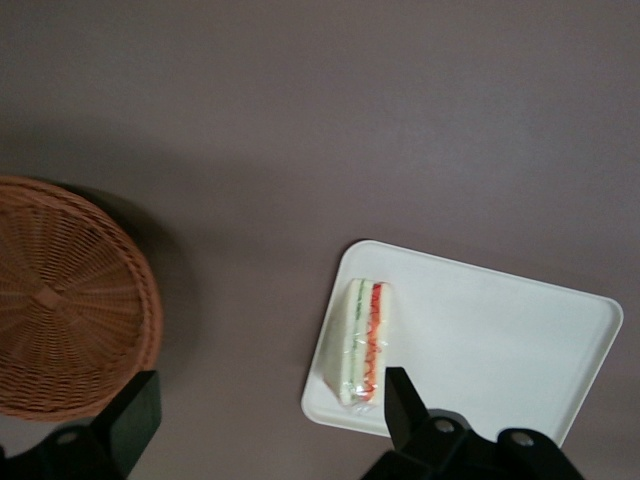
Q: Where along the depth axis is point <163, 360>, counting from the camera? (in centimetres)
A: 50.8 centimetres
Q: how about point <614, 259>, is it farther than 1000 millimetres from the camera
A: no
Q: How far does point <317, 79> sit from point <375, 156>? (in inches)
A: 4.2 inches
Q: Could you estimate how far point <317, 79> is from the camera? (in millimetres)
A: 423 millimetres
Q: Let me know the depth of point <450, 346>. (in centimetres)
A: 51.0 centimetres
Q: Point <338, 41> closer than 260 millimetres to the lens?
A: no
